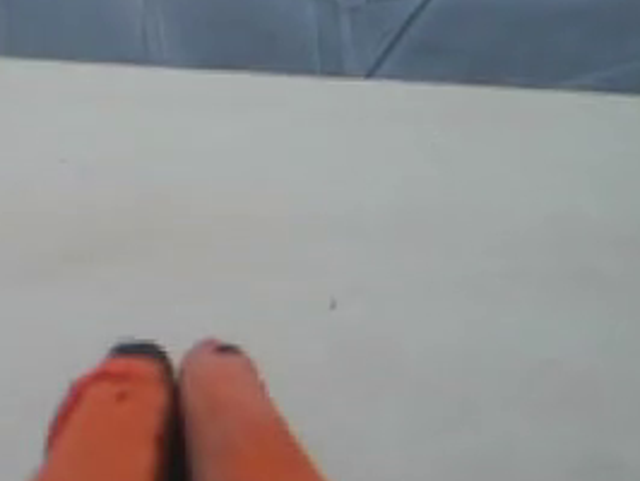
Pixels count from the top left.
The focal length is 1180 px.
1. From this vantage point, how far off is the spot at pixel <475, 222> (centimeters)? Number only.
58
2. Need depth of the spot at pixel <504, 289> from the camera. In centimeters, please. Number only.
53
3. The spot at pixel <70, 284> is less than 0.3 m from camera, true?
no
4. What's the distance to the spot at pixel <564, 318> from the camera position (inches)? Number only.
20
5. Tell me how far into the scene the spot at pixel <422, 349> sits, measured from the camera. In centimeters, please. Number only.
49
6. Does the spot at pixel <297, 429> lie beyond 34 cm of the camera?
yes
